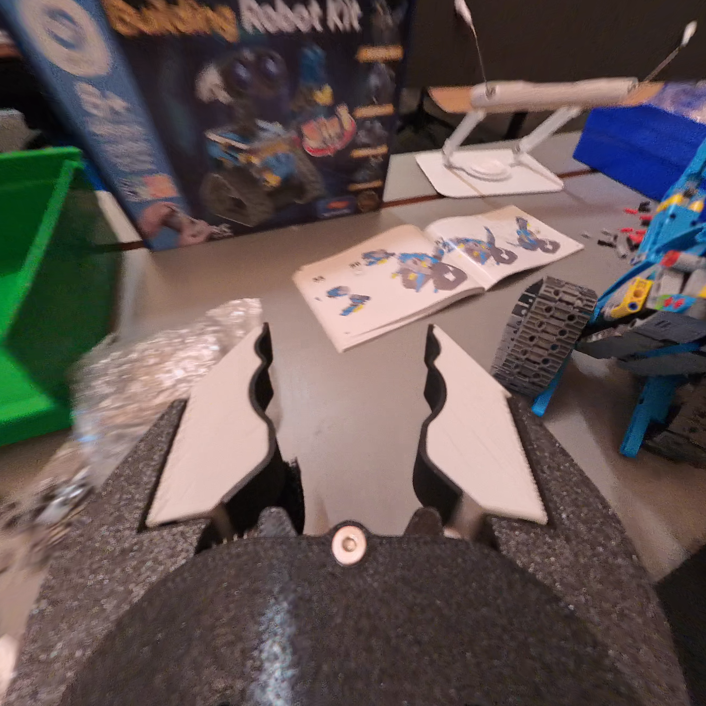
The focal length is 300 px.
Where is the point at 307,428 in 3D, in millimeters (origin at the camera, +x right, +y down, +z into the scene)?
(-37, 61, 241)

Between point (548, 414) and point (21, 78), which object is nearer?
point (548, 414)

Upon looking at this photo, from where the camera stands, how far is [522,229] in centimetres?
42.1

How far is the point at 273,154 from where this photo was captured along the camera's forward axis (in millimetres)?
333

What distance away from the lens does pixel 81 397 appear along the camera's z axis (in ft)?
0.67

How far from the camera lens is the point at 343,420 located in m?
0.25

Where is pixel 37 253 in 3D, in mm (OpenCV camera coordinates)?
(-222, -70, 208)

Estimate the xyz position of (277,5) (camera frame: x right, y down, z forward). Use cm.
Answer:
(-6.2, -28.5, 24.3)

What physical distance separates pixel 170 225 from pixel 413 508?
401 millimetres

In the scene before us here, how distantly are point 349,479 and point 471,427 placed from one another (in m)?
0.16

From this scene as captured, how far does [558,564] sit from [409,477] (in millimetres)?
176

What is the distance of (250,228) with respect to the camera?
39.6cm

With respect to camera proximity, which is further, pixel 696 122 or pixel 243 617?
pixel 696 122

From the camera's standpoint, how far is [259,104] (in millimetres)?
291

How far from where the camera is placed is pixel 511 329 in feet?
1.00

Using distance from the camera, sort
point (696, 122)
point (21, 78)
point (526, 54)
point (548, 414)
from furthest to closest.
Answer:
1. point (21, 78)
2. point (696, 122)
3. point (526, 54)
4. point (548, 414)

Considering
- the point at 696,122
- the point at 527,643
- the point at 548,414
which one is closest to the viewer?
the point at 527,643

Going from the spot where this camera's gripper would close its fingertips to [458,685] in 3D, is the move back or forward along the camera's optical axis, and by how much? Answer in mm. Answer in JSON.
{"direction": "back", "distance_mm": 115}

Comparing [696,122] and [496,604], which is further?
[696,122]

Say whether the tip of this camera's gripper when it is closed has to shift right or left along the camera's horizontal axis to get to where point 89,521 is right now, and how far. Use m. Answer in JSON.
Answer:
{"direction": "left", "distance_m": 0.052}

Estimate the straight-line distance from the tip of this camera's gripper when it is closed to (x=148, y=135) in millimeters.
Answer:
303

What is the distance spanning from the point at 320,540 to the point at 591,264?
472mm

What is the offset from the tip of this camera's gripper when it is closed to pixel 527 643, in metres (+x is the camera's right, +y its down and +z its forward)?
(0.024, 0.055, -0.111)

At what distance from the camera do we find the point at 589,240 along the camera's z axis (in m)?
0.41

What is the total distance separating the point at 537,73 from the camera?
0.36 meters

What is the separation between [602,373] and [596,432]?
6.7cm

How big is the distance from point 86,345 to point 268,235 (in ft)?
0.80
